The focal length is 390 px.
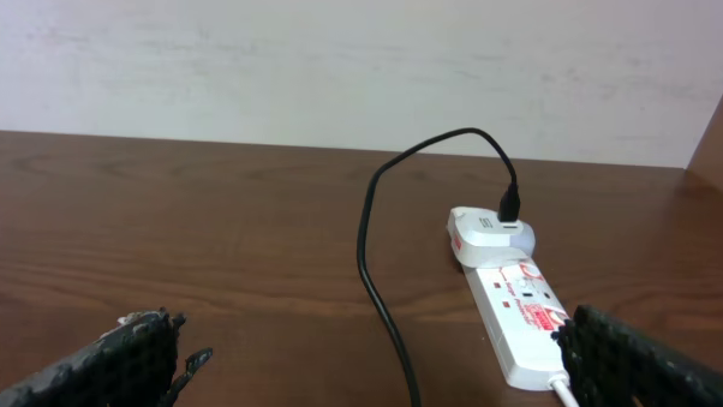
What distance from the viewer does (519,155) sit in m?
0.641

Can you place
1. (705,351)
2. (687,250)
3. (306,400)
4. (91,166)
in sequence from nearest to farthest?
(306,400) < (705,351) < (687,250) < (91,166)

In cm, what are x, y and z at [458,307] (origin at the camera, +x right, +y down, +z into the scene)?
(8.4, 9.1, 33.7)

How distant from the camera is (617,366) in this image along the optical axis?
7.5cm

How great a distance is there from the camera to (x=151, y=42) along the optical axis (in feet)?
1.778

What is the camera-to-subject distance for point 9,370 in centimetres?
26.7

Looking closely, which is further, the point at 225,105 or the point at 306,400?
the point at 225,105

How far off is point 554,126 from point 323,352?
0.520 m

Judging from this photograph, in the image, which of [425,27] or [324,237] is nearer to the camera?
[324,237]

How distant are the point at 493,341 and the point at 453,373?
0.047 m

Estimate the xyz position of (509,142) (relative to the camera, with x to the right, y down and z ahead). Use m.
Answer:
(0.240, -0.099, 0.628)

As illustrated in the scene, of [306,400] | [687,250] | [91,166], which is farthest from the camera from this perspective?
[91,166]

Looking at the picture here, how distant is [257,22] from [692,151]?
2.359 ft

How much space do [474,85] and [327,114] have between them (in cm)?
22.6

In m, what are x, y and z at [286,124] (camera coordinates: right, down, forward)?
(-0.116, -0.123, 0.606)

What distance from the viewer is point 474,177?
55.7cm

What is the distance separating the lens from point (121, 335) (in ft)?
0.263

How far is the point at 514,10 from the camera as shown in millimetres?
528

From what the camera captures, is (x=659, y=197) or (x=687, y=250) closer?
(x=687, y=250)

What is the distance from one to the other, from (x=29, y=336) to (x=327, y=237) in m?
0.256

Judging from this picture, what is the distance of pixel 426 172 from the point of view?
0.565m

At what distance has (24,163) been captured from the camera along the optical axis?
0.526 m

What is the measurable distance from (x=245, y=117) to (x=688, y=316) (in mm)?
586
